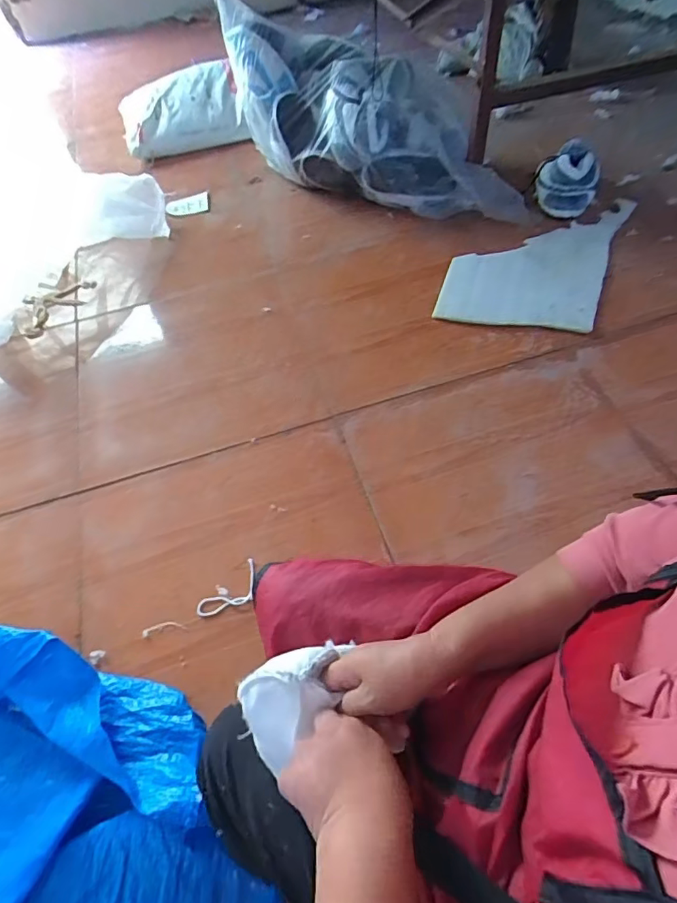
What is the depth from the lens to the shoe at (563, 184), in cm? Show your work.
Edges: (569, 140), (569, 220)
Actual size across the line of sight ~ 23.2 cm
Size in the image = 220 - 140 = 80 px
Focal length ~ 500 px
Depth = focal length * actual size / size in the image = 500 * 23.2 / 80 = 145.0 cm
